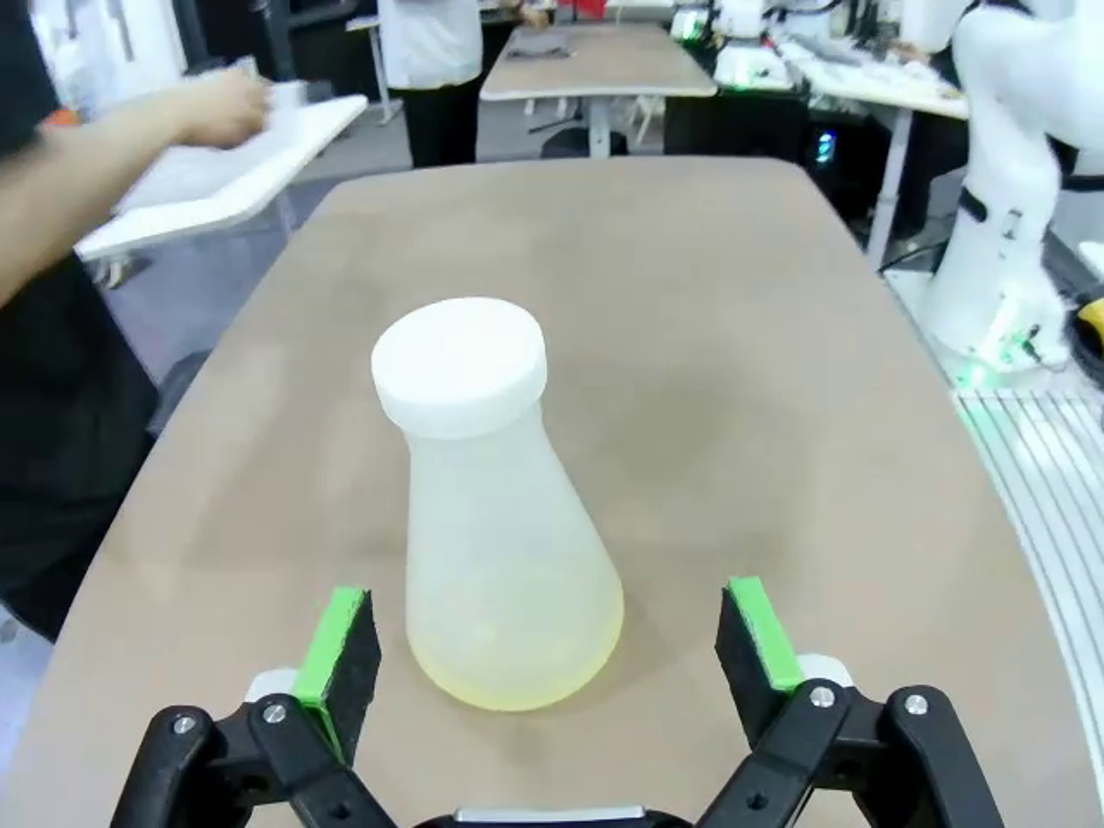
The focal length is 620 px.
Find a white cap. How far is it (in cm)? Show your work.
Location: (461, 366)
Opposite edges: (376, 389), (543, 347)
Apparent size = √((543 - 376)² + (389 - 347)²) = 172 px
Actual size ≈ 4.9 cm
Distance = focal length × actual size / apparent size = 620 × 4.9 / 172 = 17.7 cm
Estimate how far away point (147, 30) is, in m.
3.594
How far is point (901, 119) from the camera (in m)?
1.379
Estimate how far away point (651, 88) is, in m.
1.392
